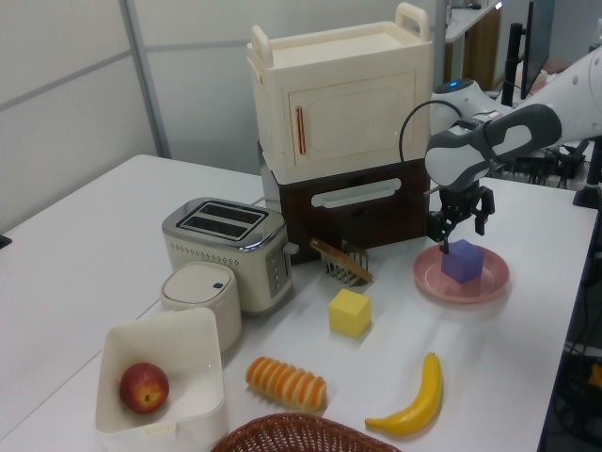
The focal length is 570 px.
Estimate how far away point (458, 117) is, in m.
0.983
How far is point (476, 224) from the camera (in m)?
1.192
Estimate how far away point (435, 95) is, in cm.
99.0
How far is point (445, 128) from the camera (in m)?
1.003
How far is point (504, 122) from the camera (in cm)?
79.9
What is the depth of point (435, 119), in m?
1.009
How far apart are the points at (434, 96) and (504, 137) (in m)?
0.222
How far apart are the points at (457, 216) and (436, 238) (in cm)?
5.9
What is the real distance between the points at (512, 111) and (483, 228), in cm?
42.3
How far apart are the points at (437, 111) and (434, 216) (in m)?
0.214
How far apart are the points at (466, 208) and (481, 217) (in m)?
0.053
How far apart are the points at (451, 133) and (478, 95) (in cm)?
10.5
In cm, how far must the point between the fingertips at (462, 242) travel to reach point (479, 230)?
4.4
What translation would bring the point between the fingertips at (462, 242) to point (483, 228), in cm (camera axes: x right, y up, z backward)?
4.0, 2.9, 0.8
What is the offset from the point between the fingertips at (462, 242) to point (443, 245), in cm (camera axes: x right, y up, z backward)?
-4.7, -0.5, 3.1
